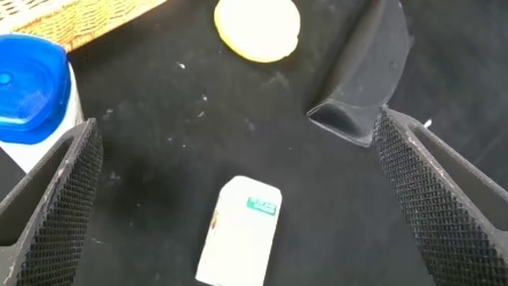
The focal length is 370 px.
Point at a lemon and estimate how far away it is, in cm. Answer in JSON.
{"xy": [256, 13], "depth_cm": 32.9}
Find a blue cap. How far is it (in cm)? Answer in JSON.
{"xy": [21, 95], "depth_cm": 14.3}
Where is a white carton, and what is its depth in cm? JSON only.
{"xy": [236, 249], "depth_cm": 26.0}
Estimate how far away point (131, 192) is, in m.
0.30
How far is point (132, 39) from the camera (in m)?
0.34
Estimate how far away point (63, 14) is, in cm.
28.0
